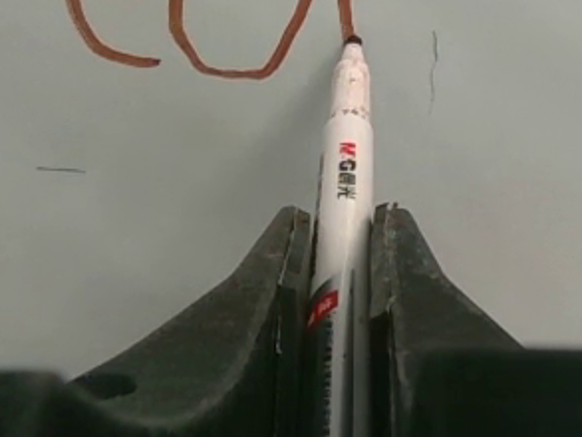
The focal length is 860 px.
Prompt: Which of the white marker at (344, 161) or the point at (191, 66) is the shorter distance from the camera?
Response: The white marker at (344, 161)

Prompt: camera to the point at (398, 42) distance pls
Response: Approx. 0.198 m

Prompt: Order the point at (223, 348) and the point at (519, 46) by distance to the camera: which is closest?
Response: The point at (223, 348)

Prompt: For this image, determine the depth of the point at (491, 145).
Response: Approx. 0.213 m

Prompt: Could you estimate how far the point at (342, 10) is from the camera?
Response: Approx. 0.194 m

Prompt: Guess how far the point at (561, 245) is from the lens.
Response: Approx. 0.231 m

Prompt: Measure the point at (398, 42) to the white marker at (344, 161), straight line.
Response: Approx. 0.060 m

